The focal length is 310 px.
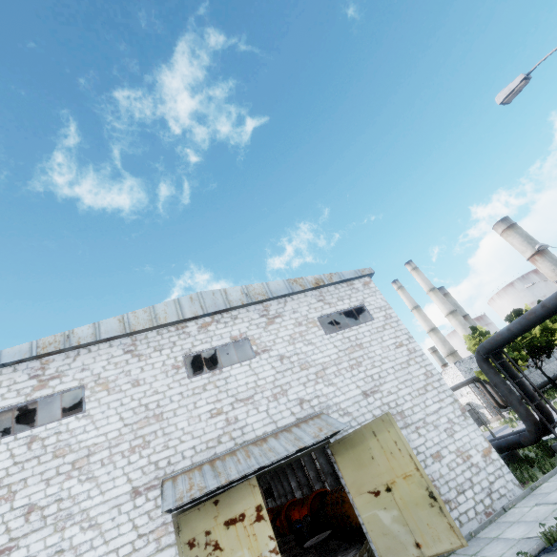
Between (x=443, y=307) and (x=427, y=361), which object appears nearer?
(x=427, y=361)

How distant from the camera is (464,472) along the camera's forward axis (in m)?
11.4

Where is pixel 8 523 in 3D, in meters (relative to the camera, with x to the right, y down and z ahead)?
(-7.70, 7.01, 8.50)

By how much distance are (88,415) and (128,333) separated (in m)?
3.21

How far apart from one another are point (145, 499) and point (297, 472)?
2953 centimetres

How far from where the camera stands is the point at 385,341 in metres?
14.6

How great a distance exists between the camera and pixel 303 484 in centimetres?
3325

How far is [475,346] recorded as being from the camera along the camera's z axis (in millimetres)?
36215

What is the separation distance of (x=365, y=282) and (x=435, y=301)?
2217 inches

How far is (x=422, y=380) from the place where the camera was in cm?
1364

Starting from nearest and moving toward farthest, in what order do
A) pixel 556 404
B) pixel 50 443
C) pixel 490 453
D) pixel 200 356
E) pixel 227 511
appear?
pixel 227 511 → pixel 50 443 → pixel 490 453 → pixel 200 356 → pixel 556 404

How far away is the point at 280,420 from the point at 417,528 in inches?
208

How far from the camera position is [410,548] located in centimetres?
891

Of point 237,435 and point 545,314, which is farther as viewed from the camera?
point 545,314

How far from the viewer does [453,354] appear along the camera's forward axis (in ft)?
210

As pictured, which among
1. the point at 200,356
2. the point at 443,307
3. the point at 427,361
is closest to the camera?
the point at 427,361

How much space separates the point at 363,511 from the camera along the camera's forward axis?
390 inches

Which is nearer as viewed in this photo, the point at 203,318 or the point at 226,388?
the point at 226,388

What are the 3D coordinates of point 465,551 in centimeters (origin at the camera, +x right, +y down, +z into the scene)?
(573, 840, 901)

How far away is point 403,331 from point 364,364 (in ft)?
10.3

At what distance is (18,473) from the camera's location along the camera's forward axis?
9247 millimetres

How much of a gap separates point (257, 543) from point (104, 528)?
458 cm

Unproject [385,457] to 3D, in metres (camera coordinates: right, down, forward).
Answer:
(3.57, 6.02, 9.95)
